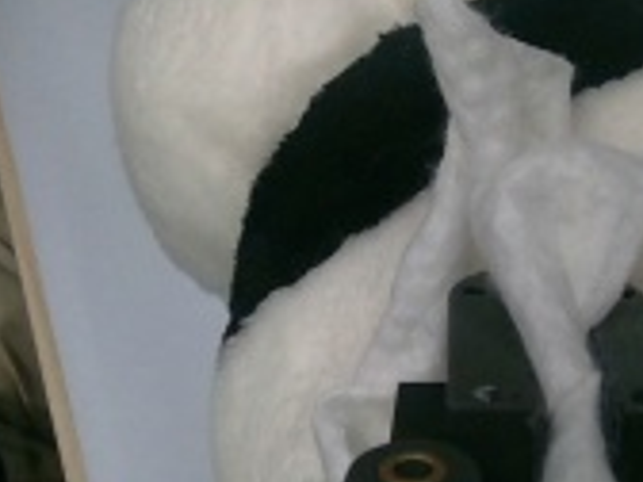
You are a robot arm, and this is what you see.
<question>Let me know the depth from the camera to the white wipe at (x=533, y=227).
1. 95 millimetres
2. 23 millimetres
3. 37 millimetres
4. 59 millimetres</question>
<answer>1</answer>
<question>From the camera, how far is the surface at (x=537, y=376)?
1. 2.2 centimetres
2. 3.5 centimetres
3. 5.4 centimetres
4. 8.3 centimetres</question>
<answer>4</answer>
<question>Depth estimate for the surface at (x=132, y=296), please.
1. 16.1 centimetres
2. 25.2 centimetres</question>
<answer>2</answer>
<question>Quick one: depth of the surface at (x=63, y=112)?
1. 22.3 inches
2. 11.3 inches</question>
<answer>2</answer>
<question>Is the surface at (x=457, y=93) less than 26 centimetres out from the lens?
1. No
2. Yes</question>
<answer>2</answer>
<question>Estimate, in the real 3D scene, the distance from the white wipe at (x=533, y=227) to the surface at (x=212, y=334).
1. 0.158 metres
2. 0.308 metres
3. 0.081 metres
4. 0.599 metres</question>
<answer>1</answer>
